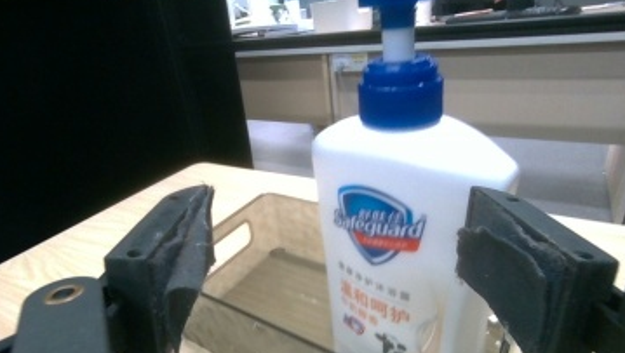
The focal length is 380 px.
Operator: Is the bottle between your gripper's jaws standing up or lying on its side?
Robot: It is standing upright.
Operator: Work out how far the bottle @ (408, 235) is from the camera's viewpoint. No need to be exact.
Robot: ~164 millimeters
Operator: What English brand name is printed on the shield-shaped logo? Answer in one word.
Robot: Safeguard
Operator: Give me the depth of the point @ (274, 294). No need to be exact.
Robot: ~385 millimeters
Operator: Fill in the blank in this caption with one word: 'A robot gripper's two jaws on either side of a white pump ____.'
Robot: Bottle
